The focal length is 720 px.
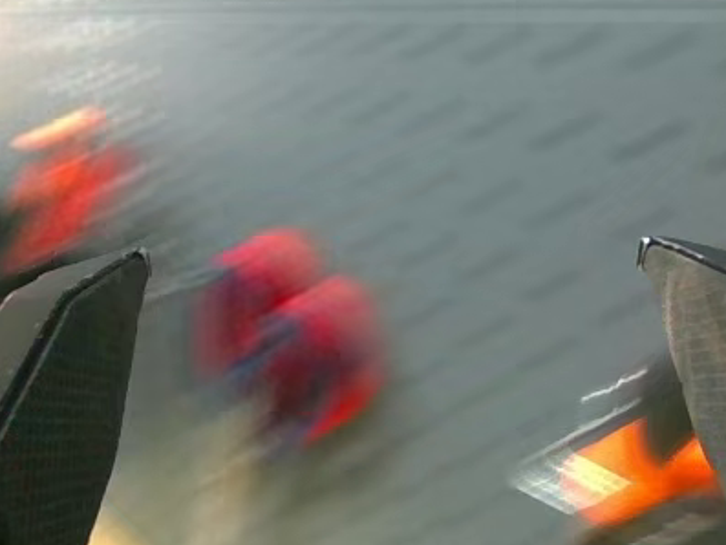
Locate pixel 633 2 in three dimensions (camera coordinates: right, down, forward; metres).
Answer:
(0.075, -0.075, 0.196)

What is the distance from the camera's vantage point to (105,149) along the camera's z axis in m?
0.43

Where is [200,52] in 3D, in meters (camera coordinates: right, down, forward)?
(-0.079, -0.107, 0.339)

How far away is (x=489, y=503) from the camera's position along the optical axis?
0.950 feet

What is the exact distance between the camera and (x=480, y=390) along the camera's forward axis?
10.78 inches

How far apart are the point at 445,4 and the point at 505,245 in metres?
0.08

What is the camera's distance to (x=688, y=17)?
0.617ft

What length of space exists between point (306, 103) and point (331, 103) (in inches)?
0.61

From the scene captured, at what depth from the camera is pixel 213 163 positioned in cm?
35.6

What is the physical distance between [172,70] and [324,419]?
191mm

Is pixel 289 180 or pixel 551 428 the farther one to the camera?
pixel 289 180

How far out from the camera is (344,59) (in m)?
0.27

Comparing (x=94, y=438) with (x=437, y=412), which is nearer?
(x=94, y=438)

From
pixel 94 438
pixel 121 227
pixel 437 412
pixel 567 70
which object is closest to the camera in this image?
pixel 94 438

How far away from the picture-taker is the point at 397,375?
11.88 inches

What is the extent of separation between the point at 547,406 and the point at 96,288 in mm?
200

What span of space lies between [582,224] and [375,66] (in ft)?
0.31

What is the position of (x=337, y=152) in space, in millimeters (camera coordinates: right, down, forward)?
(-10, -49, 290)

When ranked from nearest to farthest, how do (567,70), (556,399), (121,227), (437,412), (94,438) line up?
(94,438), (567,70), (556,399), (437,412), (121,227)

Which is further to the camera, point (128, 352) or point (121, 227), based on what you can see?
point (121, 227)

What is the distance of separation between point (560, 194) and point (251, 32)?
15.8 centimetres

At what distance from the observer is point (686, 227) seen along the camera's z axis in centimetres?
20.5

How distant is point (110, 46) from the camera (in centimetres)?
40.0
